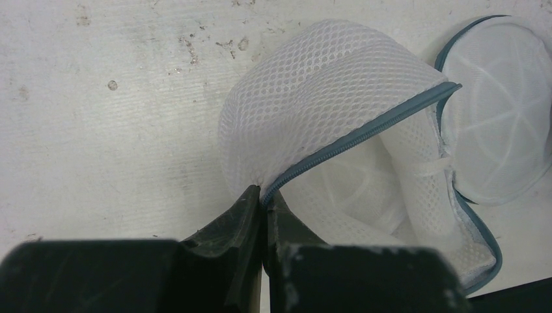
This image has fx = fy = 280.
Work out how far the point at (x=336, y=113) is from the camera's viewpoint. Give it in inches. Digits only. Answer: 5.0
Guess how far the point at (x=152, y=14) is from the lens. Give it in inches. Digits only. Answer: 7.9
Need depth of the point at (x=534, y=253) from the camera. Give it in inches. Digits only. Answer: 11.1
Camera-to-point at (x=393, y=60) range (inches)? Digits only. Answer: 5.3
